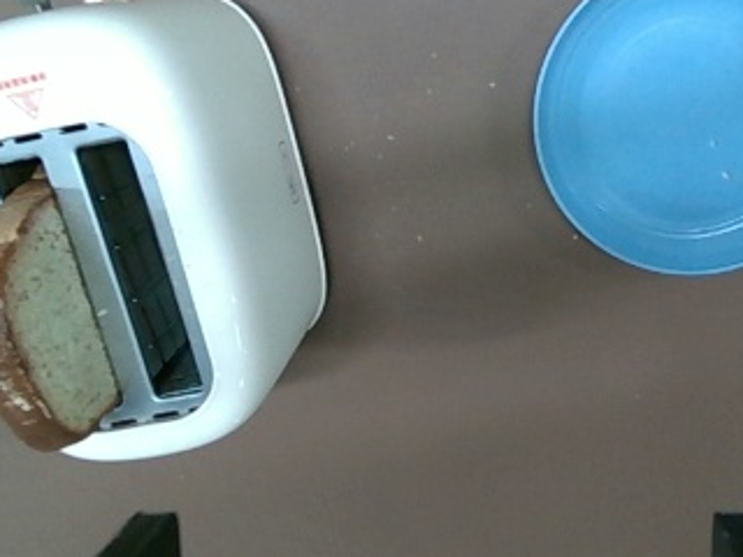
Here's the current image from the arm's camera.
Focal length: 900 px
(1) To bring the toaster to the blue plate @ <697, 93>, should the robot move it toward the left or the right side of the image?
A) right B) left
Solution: A
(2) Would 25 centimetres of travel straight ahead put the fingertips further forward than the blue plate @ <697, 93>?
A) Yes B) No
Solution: B
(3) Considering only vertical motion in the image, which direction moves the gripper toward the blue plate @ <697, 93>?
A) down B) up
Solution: B
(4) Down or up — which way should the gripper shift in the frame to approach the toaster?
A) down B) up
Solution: B
